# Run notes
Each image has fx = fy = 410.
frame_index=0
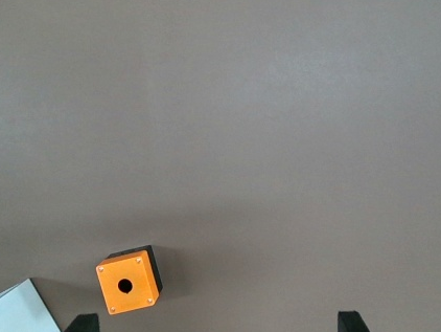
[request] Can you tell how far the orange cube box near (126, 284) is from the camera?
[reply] 61.1 cm
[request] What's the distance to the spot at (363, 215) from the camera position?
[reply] 63.0 cm
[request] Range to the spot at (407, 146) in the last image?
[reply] 61.5 cm
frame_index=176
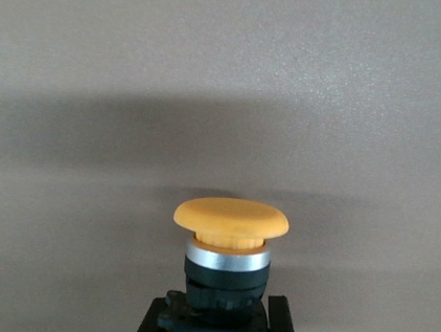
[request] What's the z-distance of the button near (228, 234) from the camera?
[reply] 13.7 cm
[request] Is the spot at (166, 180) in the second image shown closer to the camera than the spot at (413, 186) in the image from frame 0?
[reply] yep
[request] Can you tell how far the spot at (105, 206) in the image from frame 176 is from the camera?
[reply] 17.5 cm
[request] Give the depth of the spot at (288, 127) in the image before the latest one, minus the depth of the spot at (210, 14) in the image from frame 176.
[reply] 46.4 cm
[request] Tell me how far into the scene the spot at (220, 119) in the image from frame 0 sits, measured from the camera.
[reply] 63.3 cm
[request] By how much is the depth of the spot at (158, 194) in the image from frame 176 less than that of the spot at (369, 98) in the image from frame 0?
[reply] 43.9 cm
